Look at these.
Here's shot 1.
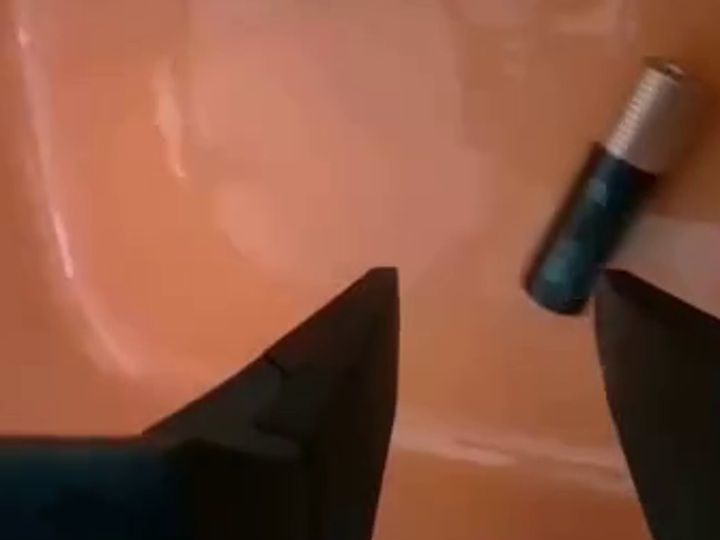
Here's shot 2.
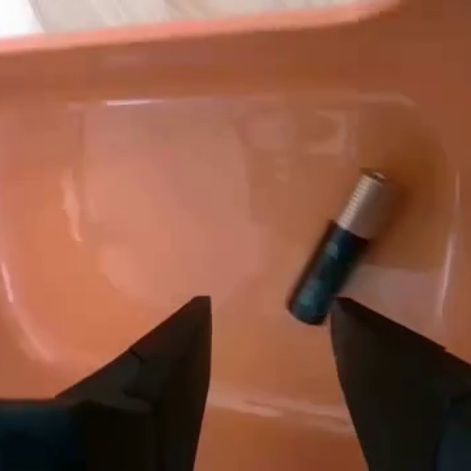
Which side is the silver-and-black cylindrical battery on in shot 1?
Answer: Right.
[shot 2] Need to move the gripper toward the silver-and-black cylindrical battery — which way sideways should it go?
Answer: Right.
